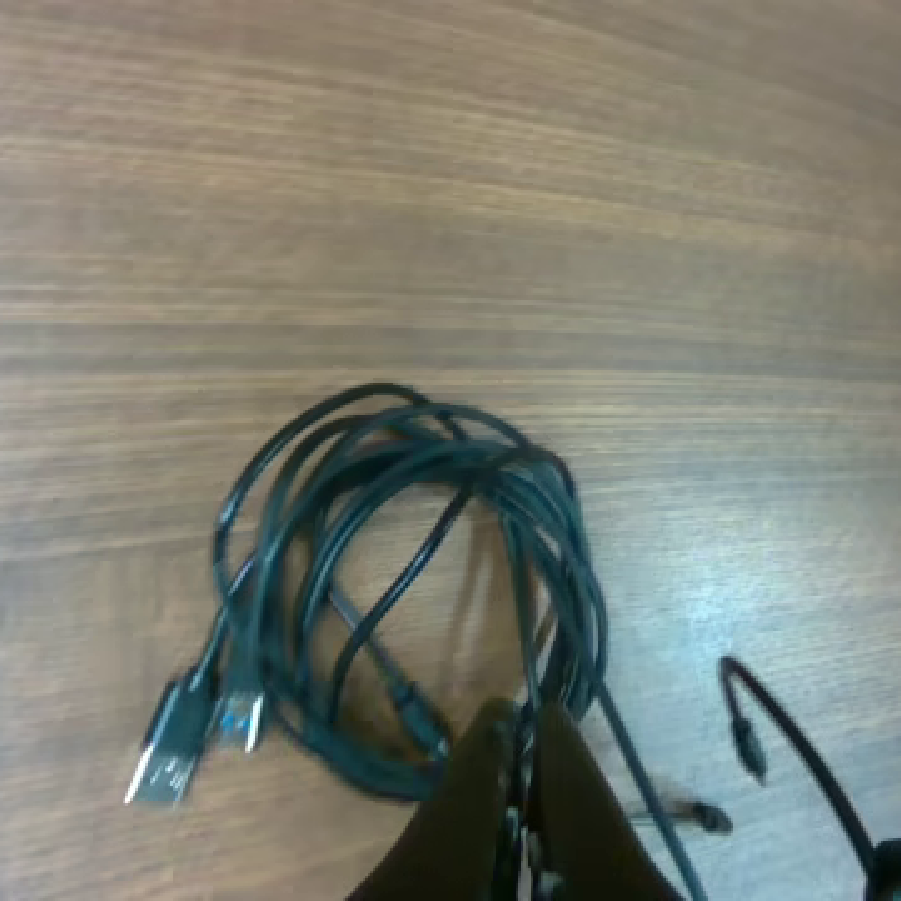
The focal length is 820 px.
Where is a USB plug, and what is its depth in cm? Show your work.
Pixel: (173, 739)
Edge pixels: (154, 803), (197, 675)
Span in the image = sqrt((197 - 154)^2 + (803 - 675)^2) = 135 px
Actual span: about 3.4 cm
Distance from the camera = focal length * actual span / span in the image = 820 * 3.4 / 135 = 20.7 cm
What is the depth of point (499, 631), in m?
0.26
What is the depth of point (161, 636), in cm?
21.4
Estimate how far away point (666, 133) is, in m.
0.32
